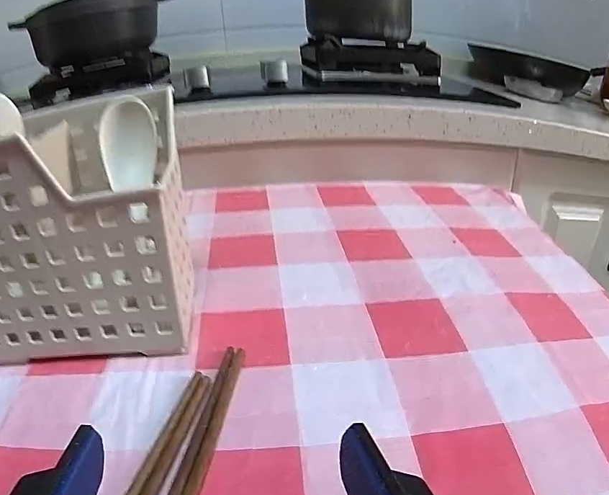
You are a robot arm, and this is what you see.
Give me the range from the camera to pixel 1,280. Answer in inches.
around 8.3 inches
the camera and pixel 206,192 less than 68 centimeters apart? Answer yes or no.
yes
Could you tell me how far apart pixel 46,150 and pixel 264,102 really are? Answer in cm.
around 31.4 centimeters
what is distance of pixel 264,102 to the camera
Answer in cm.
around 49.5 centimeters
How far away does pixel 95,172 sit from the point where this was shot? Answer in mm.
around 268 millimeters
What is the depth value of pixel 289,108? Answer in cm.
around 46.8 centimeters
